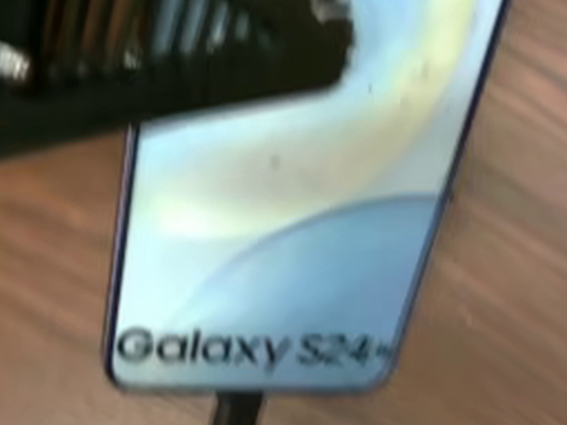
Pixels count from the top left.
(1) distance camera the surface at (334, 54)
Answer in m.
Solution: 0.140 meters
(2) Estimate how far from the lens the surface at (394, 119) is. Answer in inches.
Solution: 6.3 inches
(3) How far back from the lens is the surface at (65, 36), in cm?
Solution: 12.1 centimeters
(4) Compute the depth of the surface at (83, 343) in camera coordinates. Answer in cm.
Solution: 27.5 centimeters
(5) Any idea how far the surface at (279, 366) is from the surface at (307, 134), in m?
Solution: 0.059 meters
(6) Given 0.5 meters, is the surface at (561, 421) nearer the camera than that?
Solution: Yes
